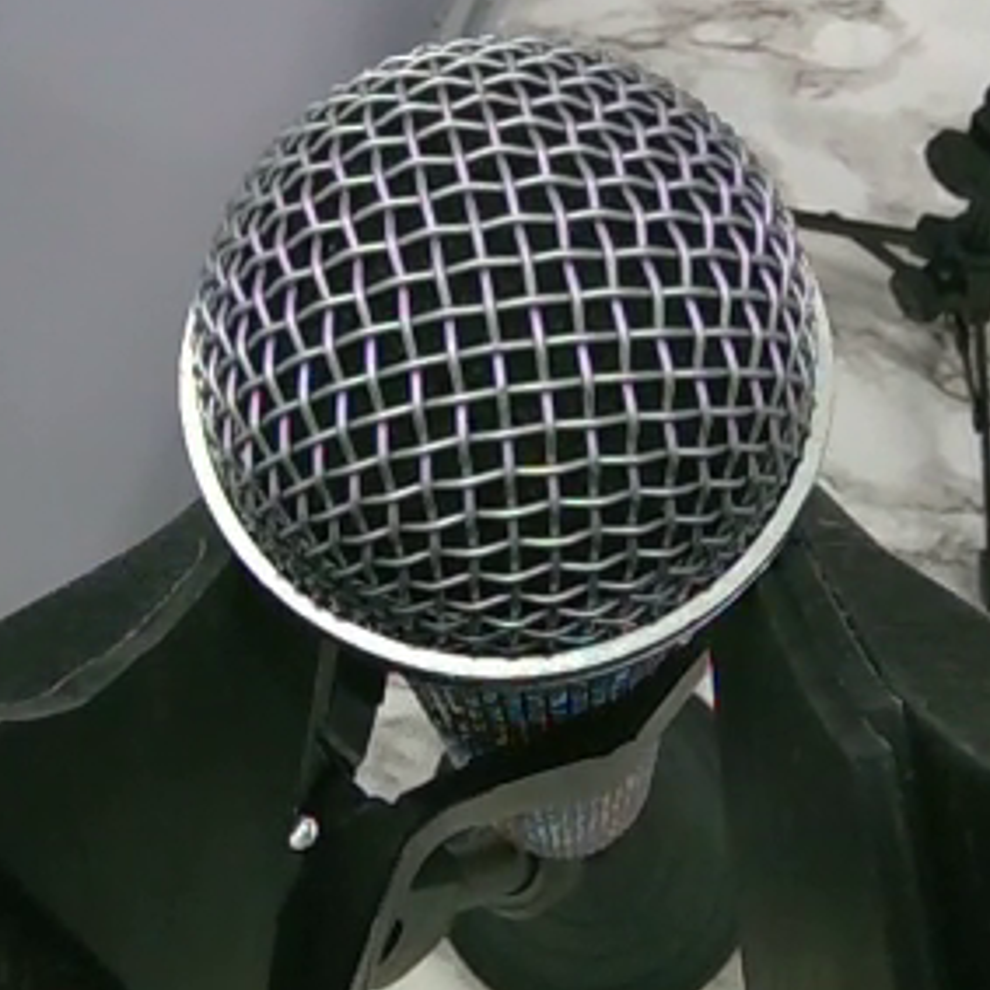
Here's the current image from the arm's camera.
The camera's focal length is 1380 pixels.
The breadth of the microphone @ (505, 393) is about 5 cm.
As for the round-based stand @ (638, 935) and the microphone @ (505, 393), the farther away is the round-based stand.
